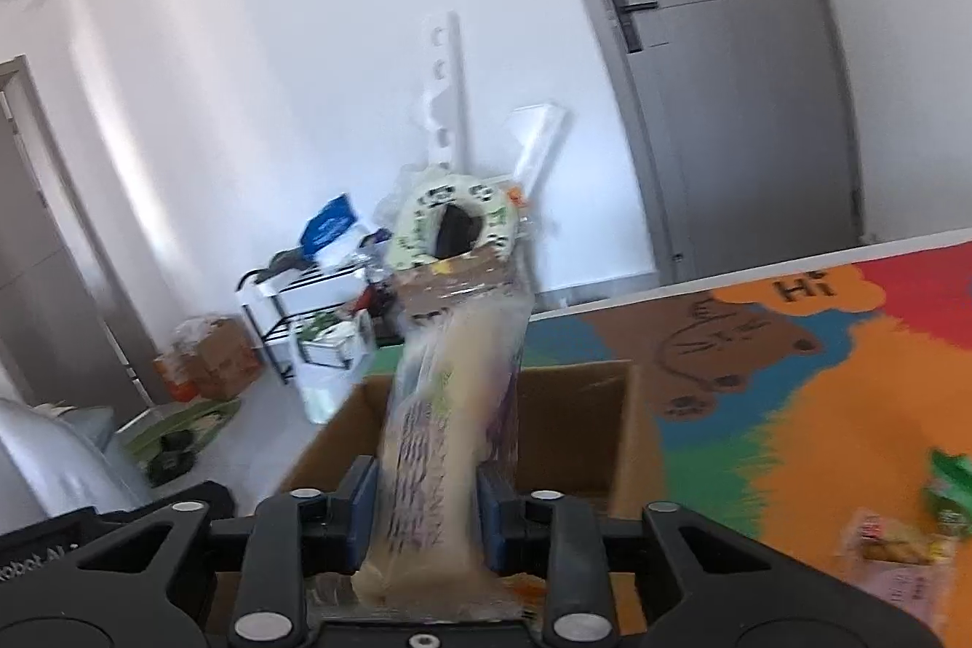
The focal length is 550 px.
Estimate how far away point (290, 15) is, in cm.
173.5
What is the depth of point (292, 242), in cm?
225.9
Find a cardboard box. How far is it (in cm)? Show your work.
Location: (225, 364)
Endpoints: (206, 335), (242, 391)
Size in the image = √((242 − 206)² + (391 − 335)²) = 67 px
Actual size ≈ 31.5 cm
Distance from the camera = focal length × actual size / size in the image = 550 × 31.5 / 67 = 258.6 cm
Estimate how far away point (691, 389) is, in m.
0.357
